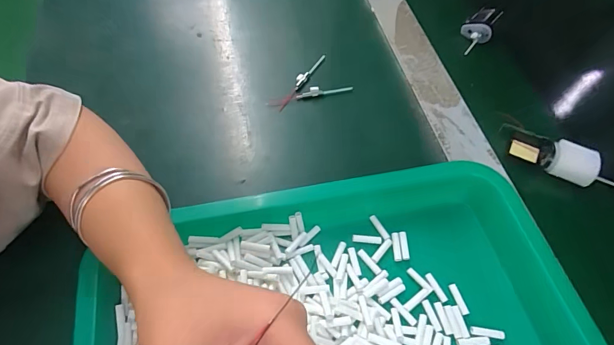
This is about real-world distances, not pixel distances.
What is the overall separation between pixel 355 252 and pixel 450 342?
0.091 metres

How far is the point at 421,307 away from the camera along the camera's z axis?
271 millimetres

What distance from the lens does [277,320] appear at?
0.149 m

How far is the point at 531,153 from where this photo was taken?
14.60 inches

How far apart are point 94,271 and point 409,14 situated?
44.7cm

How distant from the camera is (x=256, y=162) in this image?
1.116ft

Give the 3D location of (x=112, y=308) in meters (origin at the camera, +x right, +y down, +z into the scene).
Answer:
(-0.133, 0.093, 0.242)

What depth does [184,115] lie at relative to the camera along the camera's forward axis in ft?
1.175

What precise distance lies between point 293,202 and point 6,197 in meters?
0.193

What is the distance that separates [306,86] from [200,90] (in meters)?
0.111

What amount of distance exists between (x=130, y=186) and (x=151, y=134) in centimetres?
12.6

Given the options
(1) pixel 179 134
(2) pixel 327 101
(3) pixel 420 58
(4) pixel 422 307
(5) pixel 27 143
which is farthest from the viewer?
(3) pixel 420 58

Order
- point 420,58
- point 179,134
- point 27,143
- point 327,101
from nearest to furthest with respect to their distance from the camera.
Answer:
point 27,143 < point 179,134 < point 327,101 < point 420,58

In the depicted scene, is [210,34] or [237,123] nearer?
[237,123]

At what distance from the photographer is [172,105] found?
1.198 ft

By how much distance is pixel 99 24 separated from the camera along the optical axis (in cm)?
42.0

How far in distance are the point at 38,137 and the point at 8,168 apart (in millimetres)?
26

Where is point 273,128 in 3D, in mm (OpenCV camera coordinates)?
(-34, -44, 363)

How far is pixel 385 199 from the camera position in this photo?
303mm

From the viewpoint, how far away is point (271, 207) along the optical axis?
0.280m

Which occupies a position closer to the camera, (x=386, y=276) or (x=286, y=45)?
(x=386, y=276)

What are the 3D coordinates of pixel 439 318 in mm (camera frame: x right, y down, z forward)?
(96, 107, 268)

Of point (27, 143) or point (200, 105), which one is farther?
point (200, 105)
